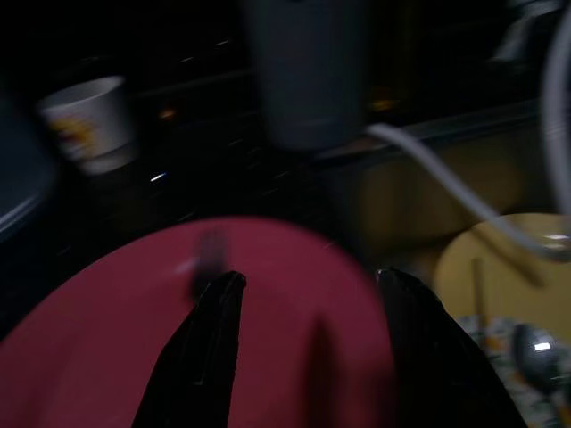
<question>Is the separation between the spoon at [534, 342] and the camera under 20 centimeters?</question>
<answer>No</answer>
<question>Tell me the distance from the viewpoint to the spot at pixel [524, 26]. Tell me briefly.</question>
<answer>It's 36.9 centimeters away.</answer>
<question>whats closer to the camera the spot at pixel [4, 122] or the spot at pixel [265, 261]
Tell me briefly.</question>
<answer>Pretty sure it's the spot at pixel [265, 261].</answer>
